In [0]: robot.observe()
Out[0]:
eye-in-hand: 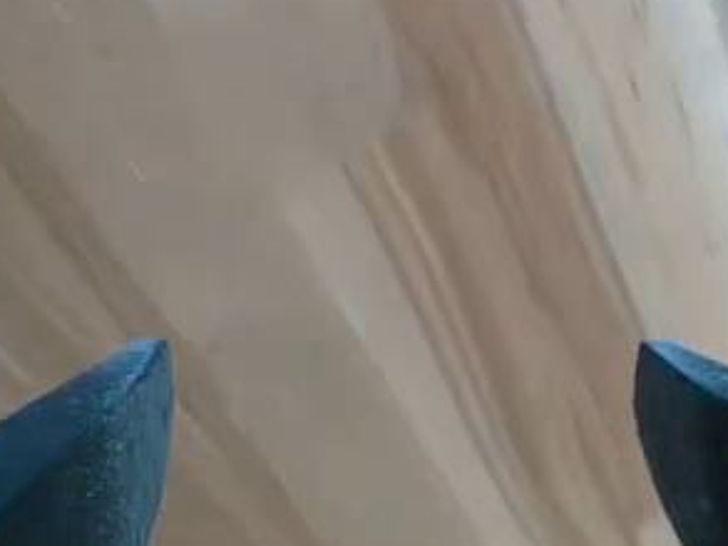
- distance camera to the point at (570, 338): 0.235 m
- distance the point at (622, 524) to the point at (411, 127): 0.157 m
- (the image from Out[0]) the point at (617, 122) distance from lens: 0.221 m
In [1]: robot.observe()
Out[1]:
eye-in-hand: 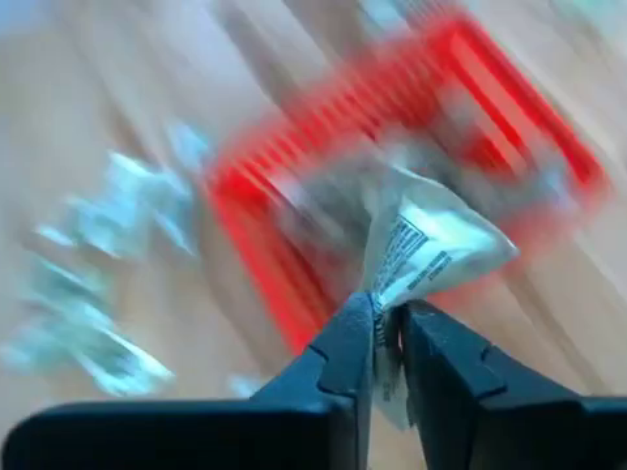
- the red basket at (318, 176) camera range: 0.232 m
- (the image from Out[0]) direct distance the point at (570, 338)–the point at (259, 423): 0.094 m
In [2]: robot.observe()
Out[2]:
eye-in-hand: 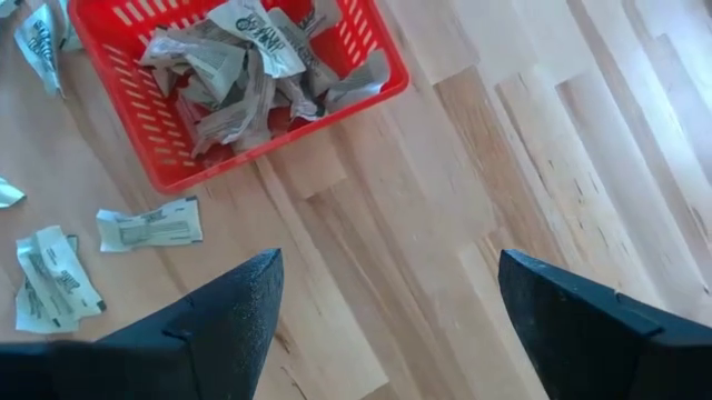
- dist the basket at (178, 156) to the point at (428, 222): 0.173 m
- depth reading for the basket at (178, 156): 0.220 m
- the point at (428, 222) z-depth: 0.266 m
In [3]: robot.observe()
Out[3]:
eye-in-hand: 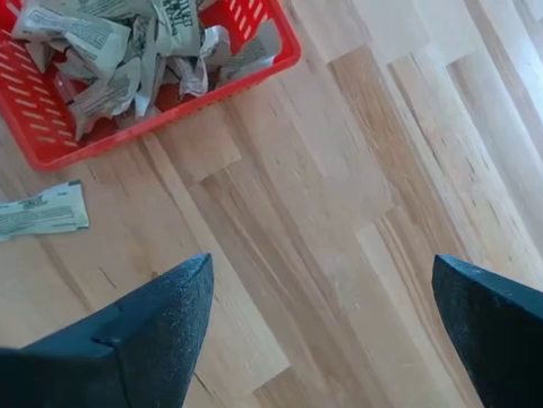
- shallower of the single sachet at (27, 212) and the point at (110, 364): the point at (110, 364)
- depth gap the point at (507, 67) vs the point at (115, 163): 0.052 m
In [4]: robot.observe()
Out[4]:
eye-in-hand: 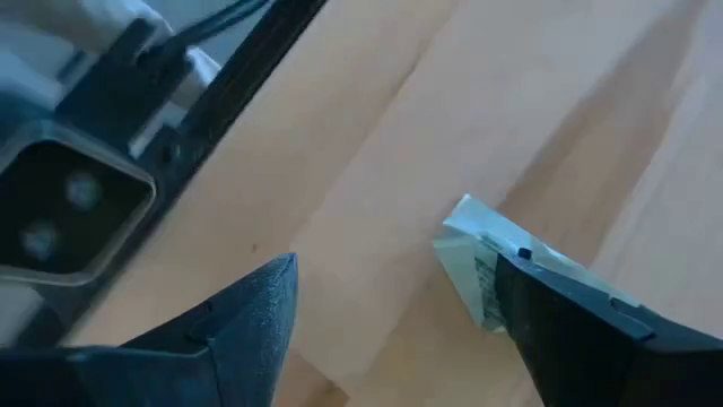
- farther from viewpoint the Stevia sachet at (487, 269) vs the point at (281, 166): the point at (281, 166)
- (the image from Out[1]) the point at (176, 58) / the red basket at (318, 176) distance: 0.151 m
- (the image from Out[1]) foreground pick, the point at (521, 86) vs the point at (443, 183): the point at (521, 86)
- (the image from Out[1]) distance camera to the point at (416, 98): 0.233 m
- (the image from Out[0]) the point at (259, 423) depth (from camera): 0.197 m
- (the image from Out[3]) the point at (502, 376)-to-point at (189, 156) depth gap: 0.176 m
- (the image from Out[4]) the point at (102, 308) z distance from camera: 0.112 m
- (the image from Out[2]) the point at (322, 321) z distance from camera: 0.253 m
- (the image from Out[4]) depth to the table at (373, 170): 0.110 m
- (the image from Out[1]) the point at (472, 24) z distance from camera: 0.190 m
